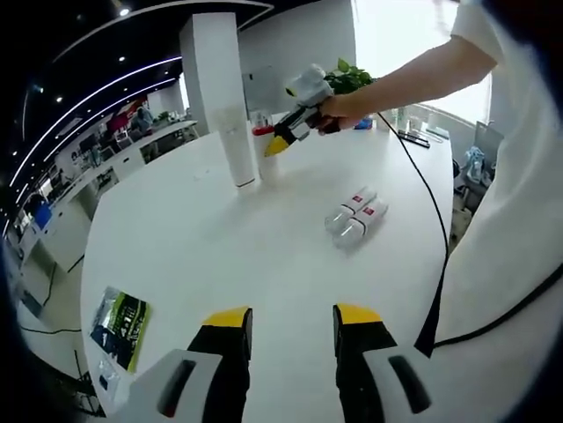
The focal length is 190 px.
Question: What's the front-to-back distance from the surface at (357, 280) to the small bottle at (266, 161), relative to the camera? (Unit: mm)
Answer: Approximately 143 mm

Question: As seen in the photo, which lies farther from the camera: the surface at (246, 260) or the surface at (299, 222)?
Answer: The surface at (299, 222)

Question: Work out how far the tall white bottle at (238, 145) is from the camera's viewpoint. (Unit: mm)
Answer: Approximately 294 mm

Question: Does the surface at (162, 137) or the surface at (225, 196) sit farther from the camera?
Answer: The surface at (162, 137)

Question: How much distance separates the camera from the surface at (378, 238)? (Unit: mm)
Answer: Approximately 261 mm

Question: Work out how far the tall white bottle at (238, 145) is from the surface at (162, 137). (Unit: mm)
Answer: Approximately 2188 mm

